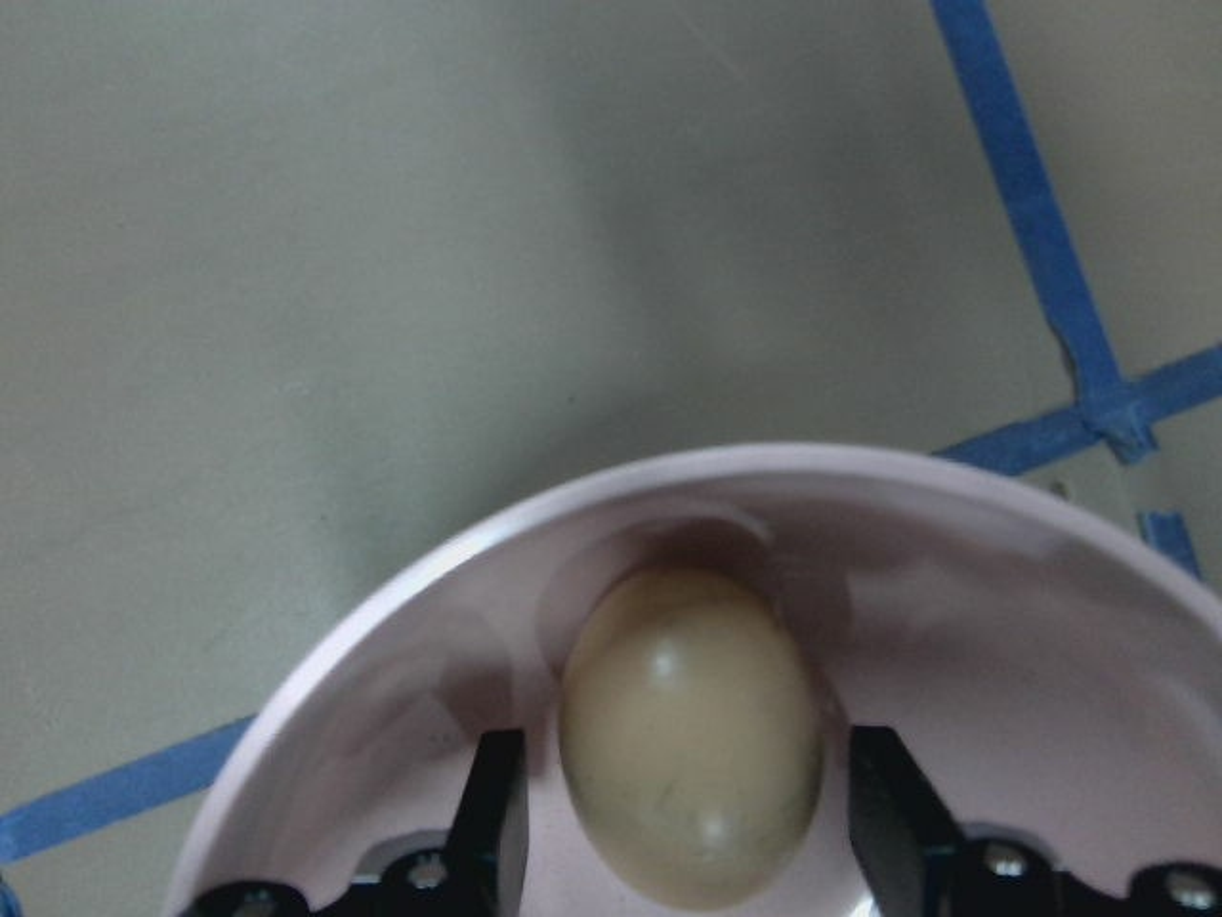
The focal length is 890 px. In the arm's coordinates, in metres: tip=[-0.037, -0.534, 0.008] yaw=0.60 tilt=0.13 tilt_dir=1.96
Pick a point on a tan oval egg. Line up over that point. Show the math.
Tan oval egg: at (690, 744)
Spot straight below the gripper: (684, 779)
Error right in the image ≈ -0.001 m
Error up in the image ≈ 0.013 m
Image right, in the arm's axes = (cos(yaw), sin(yaw)) = (cos(0.60), sin(0.60)) = (0.825, 0.565)
Image up, in the arm's axes = (-sin(yaw), cos(yaw)) = (-0.565, 0.825)
Move = error right × image right + error up × image up = -0.001 × (0.825, 0.565) + 0.013 × (-0.565, 0.825) = (-0.008, 0.010) m
Target = tip + move = (-0.037, -0.534) + (-0.008, 0.010) = (-0.045, -0.524) m
Length of the move = √((-0.008)² + 0.010²) = 0.013 m
Lined up before moving (within 0.02 m)? 0.013 < 0.02, so yes
